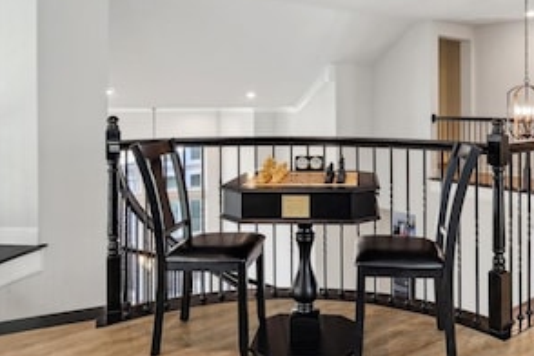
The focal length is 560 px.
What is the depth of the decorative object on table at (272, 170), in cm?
302.0
